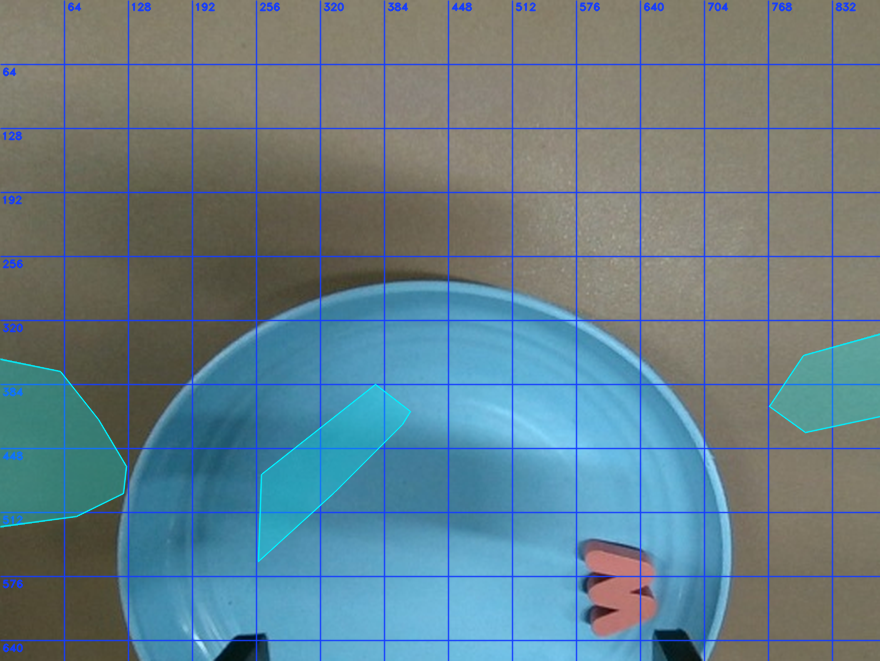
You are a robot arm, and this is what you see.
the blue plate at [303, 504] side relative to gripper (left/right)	left
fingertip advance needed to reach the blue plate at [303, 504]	0.06 m
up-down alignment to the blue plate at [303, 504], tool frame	up: 0.02 m
